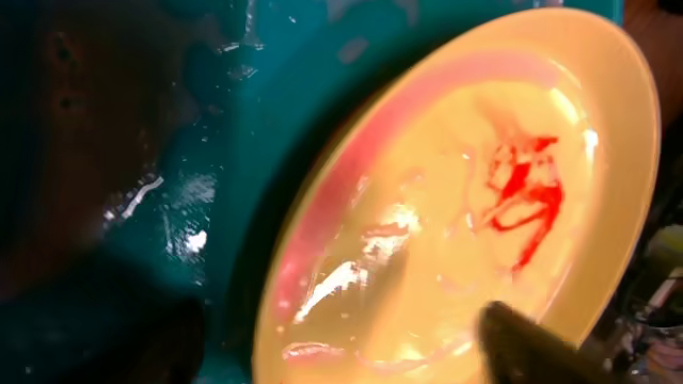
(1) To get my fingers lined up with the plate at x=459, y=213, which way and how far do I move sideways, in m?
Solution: Right: 0.044 metres
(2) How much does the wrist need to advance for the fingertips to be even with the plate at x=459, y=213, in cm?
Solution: 4.2 centimetres
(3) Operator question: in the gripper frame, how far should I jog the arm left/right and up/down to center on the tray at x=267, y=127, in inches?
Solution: Left: 0.7 inches and up: 1.9 inches
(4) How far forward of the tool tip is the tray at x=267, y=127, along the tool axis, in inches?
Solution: 0.5 inches
